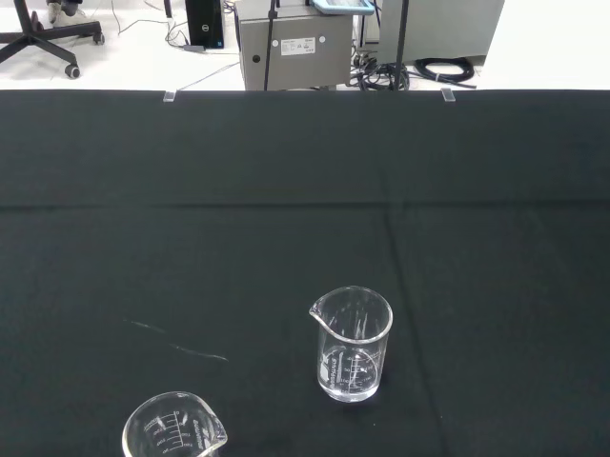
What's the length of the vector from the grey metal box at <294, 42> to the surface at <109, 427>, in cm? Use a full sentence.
Measured point to point, the grey metal box at <294, 42> and the surface at <109, 427> are 175.5 centimeters apart.

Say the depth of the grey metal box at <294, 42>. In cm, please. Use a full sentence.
Along the camera's viewing axis, the grey metal box at <294, 42> is 207.4 centimeters out.

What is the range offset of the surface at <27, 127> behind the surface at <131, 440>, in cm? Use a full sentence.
The camera's distance to the surface at <27, 127> is greater than its distance to the surface at <131, 440> by 50.2 centimeters.

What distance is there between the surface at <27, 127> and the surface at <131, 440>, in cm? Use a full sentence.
The Euclidean distance from the surface at <27, 127> to the surface at <131, 440> measures 67.5 centimeters.

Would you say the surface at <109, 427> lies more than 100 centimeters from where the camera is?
No

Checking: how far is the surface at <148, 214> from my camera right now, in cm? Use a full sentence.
The range from the camera to the surface at <148, 214> is 78.1 centimeters.

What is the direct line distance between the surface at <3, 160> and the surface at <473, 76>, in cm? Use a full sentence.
In the real scene, the surface at <3, 160> and the surface at <473, 76> are separated by 209.5 centimeters, point to point.

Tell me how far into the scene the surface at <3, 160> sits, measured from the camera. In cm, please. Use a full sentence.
The camera depth at the surface at <3, 160> is 86.9 centimeters.

